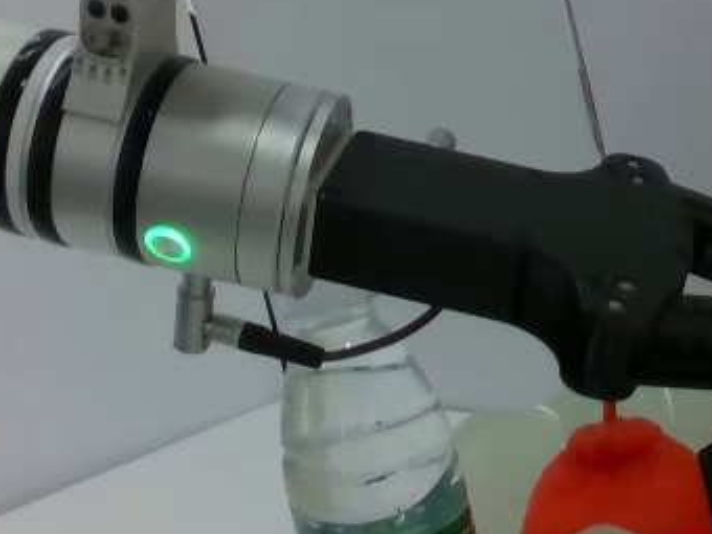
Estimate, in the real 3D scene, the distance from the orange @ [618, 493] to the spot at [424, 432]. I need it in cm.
9.7cm
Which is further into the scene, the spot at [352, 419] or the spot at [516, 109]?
the spot at [516, 109]
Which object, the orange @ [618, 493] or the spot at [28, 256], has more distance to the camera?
the spot at [28, 256]
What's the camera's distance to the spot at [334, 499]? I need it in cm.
42.3cm
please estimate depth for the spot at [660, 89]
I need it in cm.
63.0cm
